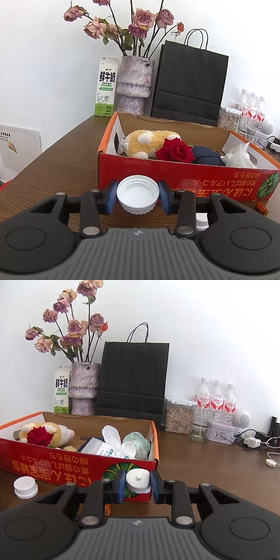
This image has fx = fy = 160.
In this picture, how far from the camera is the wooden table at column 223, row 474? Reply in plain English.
Looking through the camera, the wooden table at column 223, row 474 is about 30.5 centimeters away.

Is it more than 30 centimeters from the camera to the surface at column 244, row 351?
yes

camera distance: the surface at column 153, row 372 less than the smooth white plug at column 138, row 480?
no

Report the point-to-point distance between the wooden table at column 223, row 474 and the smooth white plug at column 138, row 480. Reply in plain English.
The wooden table at column 223, row 474 and the smooth white plug at column 138, row 480 are 27.2 centimeters apart.

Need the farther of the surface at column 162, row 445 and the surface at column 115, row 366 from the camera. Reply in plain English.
Of the surface at column 162, row 445 and the surface at column 115, row 366, the camera is farther from the surface at column 115, row 366.

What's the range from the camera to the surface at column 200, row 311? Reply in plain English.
The image puts the surface at column 200, row 311 at a depth of 56.7 centimeters.

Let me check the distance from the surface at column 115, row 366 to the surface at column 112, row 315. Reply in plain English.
The segment joining the surface at column 115, row 366 and the surface at column 112, row 315 has a length of 30.5 centimeters.

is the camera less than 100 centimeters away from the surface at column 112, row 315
yes

